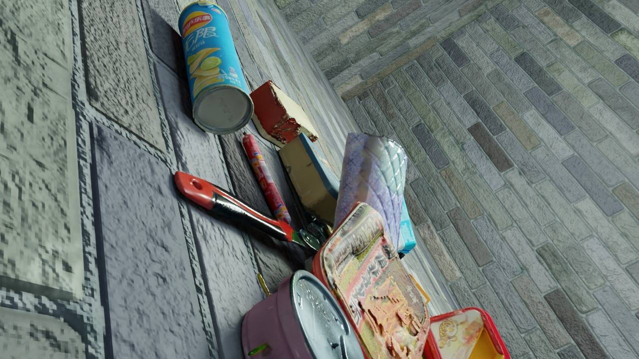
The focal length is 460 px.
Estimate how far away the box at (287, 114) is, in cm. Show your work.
Endpoints: (268, 80), (313, 142)
Actual size ≈ 13.7 cm
Size in pixels = √((313 - 268)² + (142 - 80)²) = 77 px
Depth = focal length · actual size / size in pixels = 460 · 13.7 / 77 = 81.8 cm
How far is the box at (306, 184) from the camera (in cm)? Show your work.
Endpoints: (283, 146), (333, 225)
Actual size ≈ 15.3 cm
Size in pixels = √((333 - 283)² + (225 - 146)²) = 93 px
Depth = focal length · actual size / size in pixels = 460 · 15.3 / 93 = 75.7 cm
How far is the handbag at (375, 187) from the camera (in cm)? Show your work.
Endpoints: (348, 133), (398, 249)
Actual size ≈ 18.2 cm
Size in pixels = √((398 - 348)² + (249 - 133)²) = 126 px
Depth = focal length · actual size / size in pixels = 460 · 18.2 / 126 = 66.4 cm
